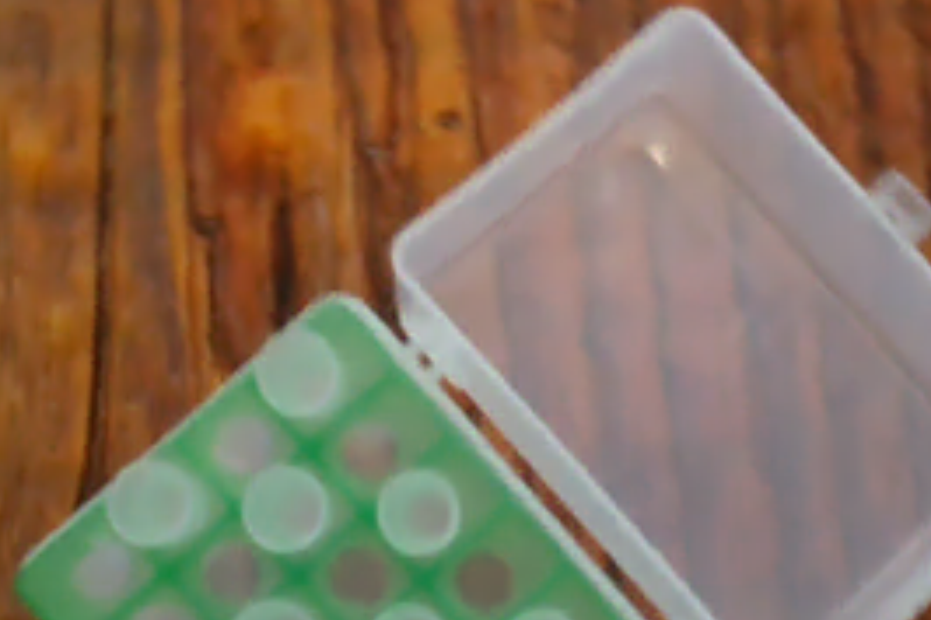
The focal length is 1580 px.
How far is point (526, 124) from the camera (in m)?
0.443
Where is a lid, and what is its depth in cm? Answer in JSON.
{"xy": [785, 429], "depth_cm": 43.7}
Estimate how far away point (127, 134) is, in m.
0.440
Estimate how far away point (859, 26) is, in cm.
44.4
